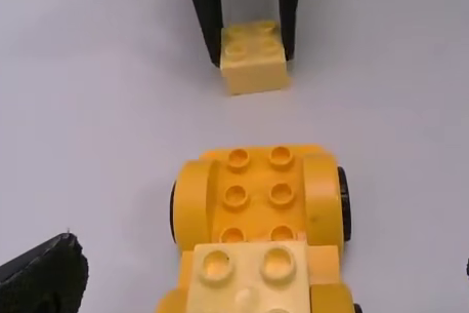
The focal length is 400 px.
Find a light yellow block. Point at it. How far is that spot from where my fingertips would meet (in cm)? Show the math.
Where the fingertips would meet: at (275, 259), depth ≈ 9.5 cm
Light yellow block: at (249, 288), depth ≈ 10.3 cm
Forward = object depth - fingertip depth = 10.3 - 9.5 = 0.8 cm
Right of the fingertips ≈ -0.7 cm
Down from the fingertips ≈ 1.1 cm
Straight-line distance = sqrt(forward^2 + right^2 + down^2) = sqrt(0.8^2 + (-0.7)^2 + 1.1^2) = 1.5 cm
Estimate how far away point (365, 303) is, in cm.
13.4
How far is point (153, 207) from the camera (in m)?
0.167
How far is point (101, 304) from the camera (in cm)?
14.2
